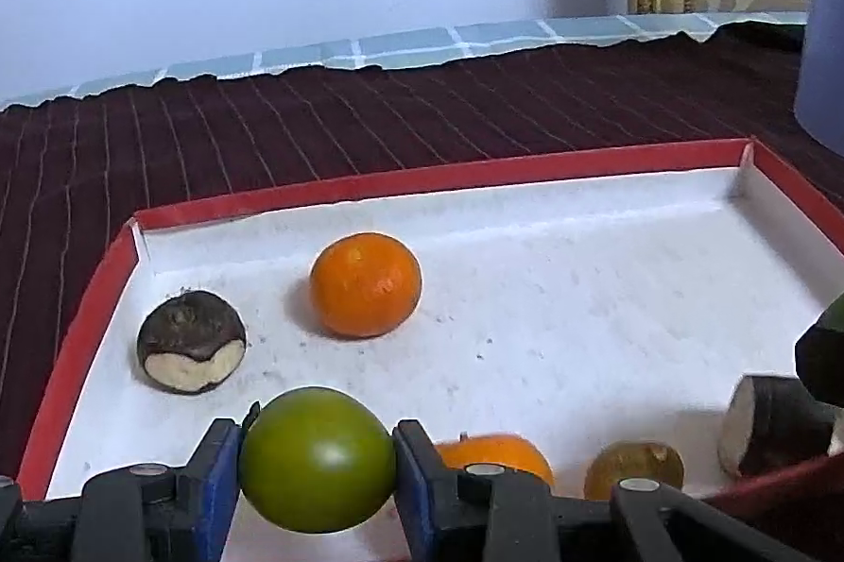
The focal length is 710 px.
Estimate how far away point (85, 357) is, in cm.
25.6
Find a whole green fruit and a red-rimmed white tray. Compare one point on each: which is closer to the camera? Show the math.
Whole green fruit: at (318, 461), depth ≈ 12.8 cm
Red-rimmed white tray: at (569, 291), depth ≈ 28.4 cm
Comparison: 12.8 < 28.4
Closer to the camera: whole green fruit
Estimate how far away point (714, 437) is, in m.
0.208
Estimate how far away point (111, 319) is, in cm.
28.4
